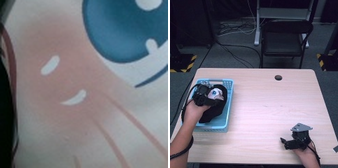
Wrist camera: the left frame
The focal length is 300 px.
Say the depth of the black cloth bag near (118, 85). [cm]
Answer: Roughly 5.9 cm.
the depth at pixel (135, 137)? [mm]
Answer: 60 mm from the camera.
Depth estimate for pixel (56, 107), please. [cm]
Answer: Maybe 6.0 cm.
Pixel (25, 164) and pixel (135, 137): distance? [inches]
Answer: Around 1.0 in.
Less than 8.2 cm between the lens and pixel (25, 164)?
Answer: yes
